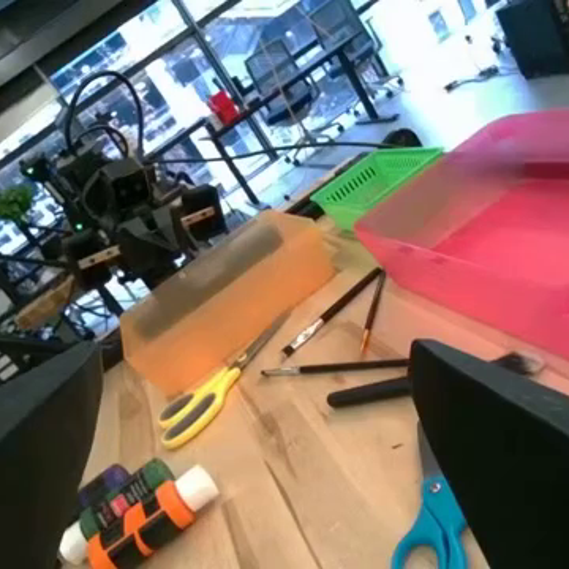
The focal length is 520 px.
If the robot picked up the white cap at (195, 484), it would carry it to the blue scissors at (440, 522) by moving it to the right in the frame.
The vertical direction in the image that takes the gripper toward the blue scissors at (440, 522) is down.
